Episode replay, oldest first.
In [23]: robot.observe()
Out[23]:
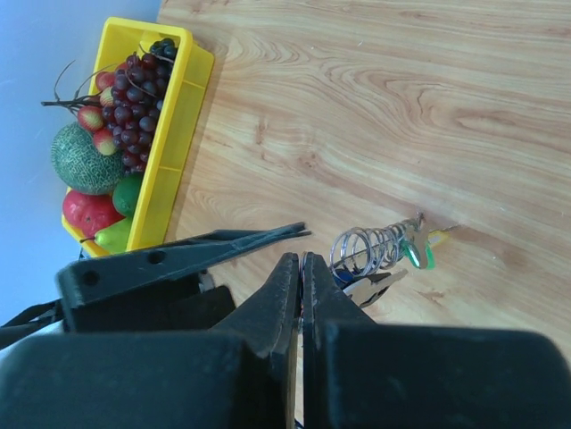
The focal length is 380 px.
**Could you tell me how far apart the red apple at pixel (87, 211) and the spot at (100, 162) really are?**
9.2 cm

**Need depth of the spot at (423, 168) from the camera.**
35.1 cm

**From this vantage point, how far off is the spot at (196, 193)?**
56.5 cm

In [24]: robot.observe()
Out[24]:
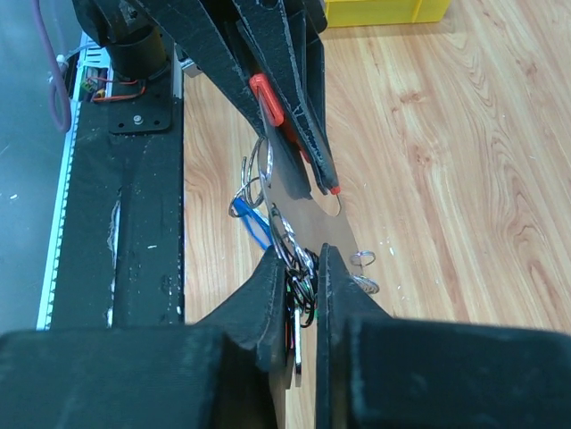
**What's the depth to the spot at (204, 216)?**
40.9 cm

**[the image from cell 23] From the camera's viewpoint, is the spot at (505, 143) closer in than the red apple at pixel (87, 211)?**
yes

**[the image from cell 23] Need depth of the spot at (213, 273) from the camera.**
53.2 cm

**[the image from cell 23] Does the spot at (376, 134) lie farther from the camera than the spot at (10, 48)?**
no

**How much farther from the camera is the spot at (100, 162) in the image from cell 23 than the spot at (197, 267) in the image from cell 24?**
20.1 cm

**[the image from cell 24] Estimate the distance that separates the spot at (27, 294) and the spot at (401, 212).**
38.1 cm

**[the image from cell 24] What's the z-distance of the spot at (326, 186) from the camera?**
16.8 cm

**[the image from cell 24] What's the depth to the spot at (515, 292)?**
37.6 cm

